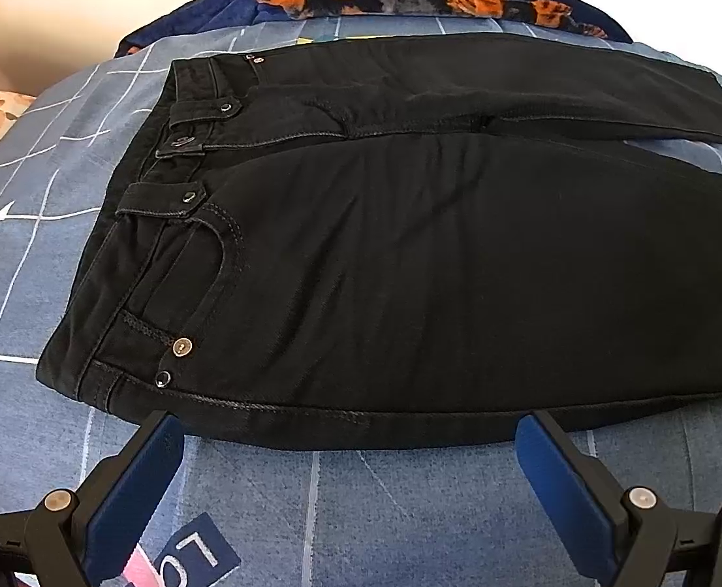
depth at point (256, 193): 22.3 cm.
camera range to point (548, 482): 8.7 cm.
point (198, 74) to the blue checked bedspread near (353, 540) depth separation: 17.8 cm.
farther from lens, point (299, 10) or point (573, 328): Point (299, 10).
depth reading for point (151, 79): 37.3 cm.
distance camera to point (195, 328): 18.3 cm.
